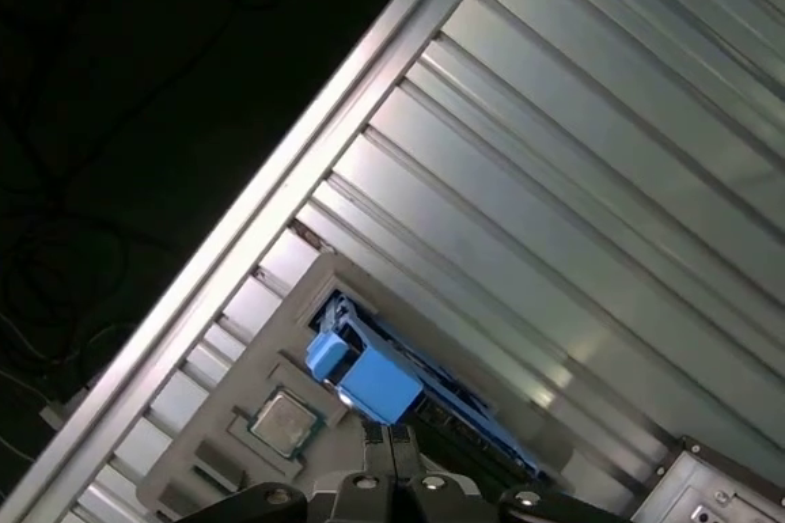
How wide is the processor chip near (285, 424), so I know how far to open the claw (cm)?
~3.5 centimetres
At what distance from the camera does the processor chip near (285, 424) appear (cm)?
~33.8 centimetres
